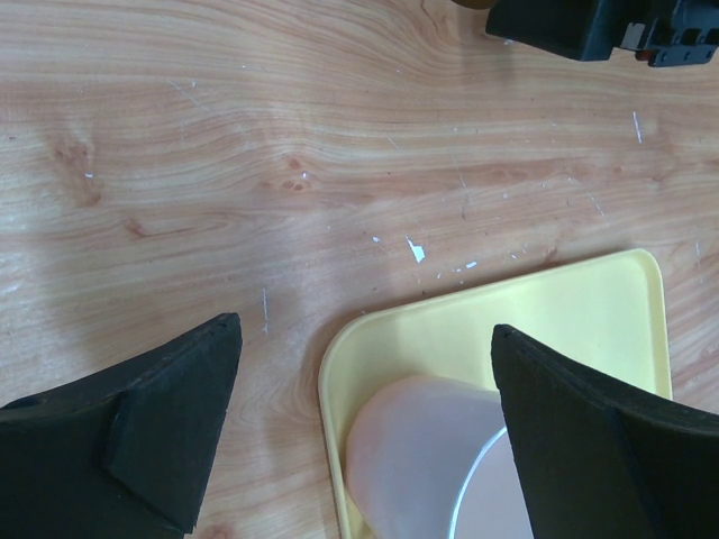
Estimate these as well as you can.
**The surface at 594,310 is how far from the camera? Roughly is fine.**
Depth: 0.33 m.

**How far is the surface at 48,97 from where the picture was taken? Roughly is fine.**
The surface at 48,97 sits about 0.17 m away.

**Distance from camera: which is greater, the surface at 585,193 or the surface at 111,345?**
The surface at 585,193 is more distant.

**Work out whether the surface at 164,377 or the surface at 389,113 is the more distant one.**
The surface at 389,113 is the more distant one.

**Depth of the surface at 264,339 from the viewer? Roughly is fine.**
Somewhere near 0.21 m.

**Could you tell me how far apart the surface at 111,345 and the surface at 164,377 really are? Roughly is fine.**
Best guess: 0.10 m.

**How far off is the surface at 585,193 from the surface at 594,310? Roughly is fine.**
The distance is about 0.09 m.

